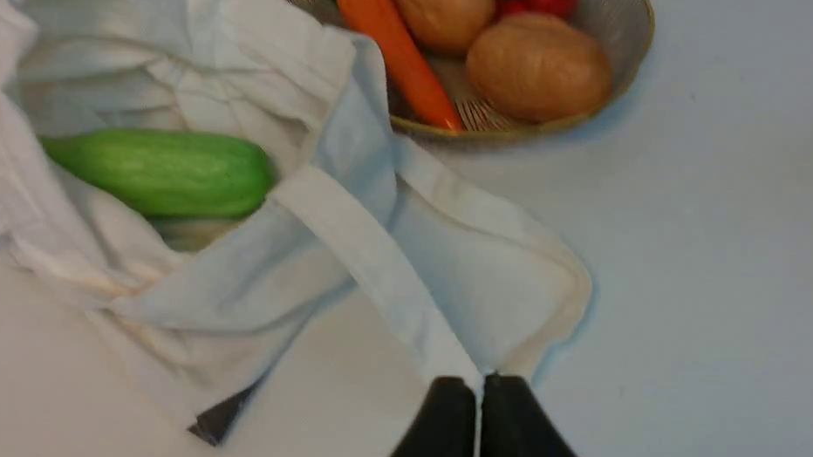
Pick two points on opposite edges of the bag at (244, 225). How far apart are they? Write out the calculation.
True size ≈ 20.9 cm
Edge pixels: (146, 390), (358, 35)
Size in pixels = √((358 - 146)² + (390 - 35)²) = 413 px
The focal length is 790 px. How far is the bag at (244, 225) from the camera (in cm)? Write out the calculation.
Depth = focal length · true size / size in pixels = 790 · 20.9 / 413 = 40.0 cm
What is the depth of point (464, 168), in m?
0.50
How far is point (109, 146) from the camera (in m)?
0.39
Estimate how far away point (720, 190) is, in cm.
51.7
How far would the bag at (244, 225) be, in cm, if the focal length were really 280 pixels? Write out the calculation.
Depth = focal length · true size / size in pixels = 280 · 20.9 / 413 = 14.2 cm
